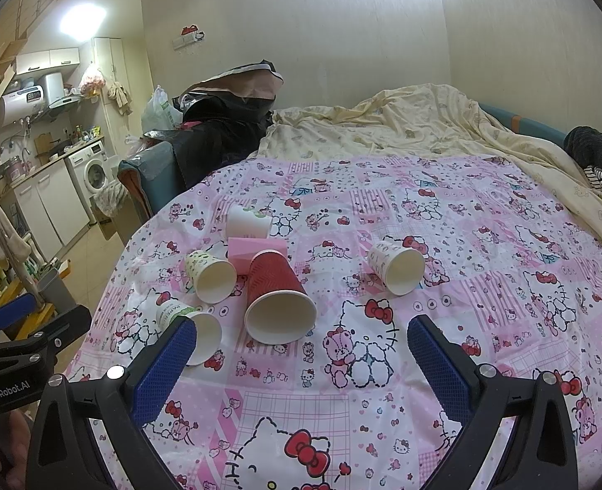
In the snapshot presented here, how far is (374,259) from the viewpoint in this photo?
364 mm

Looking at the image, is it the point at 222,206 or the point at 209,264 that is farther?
the point at 222,206

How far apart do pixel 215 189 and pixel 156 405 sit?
615 millimetres

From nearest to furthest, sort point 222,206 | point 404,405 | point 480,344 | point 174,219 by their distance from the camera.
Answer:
point 404,405
point 480,344
point 174,219
point 222,206

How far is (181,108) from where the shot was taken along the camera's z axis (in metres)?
1.115

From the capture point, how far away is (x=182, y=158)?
0.651m

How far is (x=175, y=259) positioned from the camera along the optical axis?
44.1 centimetres

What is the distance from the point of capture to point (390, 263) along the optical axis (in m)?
0.321

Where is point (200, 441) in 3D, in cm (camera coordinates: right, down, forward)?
(-10.7, 20.9, 19.7)

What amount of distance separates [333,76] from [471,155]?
99.8 cm

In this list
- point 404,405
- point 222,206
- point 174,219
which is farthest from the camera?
point 222,206

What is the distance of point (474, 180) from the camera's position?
0.607 metres

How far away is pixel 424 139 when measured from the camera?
100.1cm

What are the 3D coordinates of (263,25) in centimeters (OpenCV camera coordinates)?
(-23.6, -135.1, 113.1)

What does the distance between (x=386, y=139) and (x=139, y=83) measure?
3.297 meters

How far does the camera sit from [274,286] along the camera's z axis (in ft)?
0.935

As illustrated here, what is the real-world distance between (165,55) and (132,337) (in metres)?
1.792

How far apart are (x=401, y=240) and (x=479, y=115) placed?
111.8cm

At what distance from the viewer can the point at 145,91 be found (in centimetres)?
250.3

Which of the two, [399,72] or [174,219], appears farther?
[399,72]

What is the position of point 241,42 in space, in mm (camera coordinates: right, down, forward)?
(-375, -1258, 1191)

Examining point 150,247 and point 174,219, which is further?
point 174,219

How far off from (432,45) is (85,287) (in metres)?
2.830
